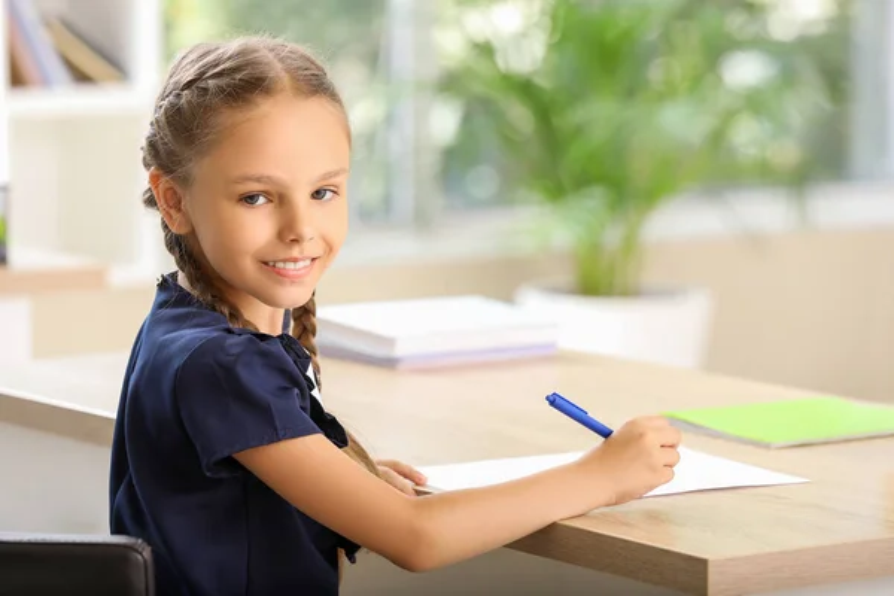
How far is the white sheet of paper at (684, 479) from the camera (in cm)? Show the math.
Endpoints: (429, 491), (797, 476)
Real span ≈ 27.5 cm
Span in the image = √((797 - 429)² + (491 - 476)²) = 368 px
Focal length ≈ 2540 px
Distance = focal length × real span / span in the image = 2540 × 27.5 / 368 = 189.8 cm
